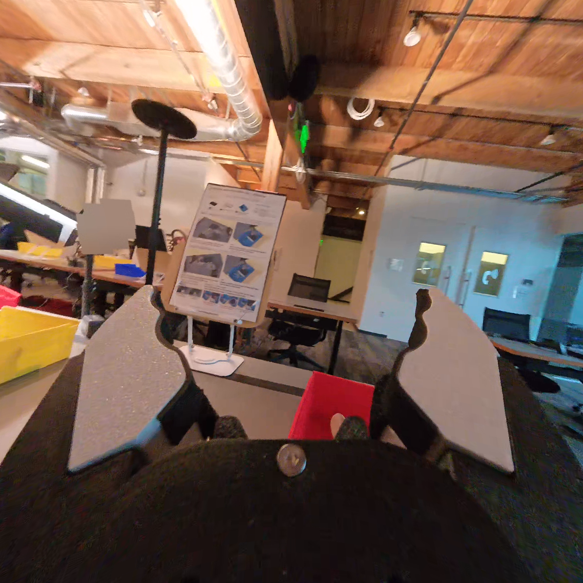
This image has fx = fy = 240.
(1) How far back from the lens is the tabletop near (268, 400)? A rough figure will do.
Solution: approximately 0.6 meters
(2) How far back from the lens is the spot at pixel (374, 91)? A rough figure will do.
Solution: approximately 2.8 meters
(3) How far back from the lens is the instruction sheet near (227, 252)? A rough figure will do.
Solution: approximately 0.8 meters
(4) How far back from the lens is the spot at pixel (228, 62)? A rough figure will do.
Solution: approximately 2.1 meters
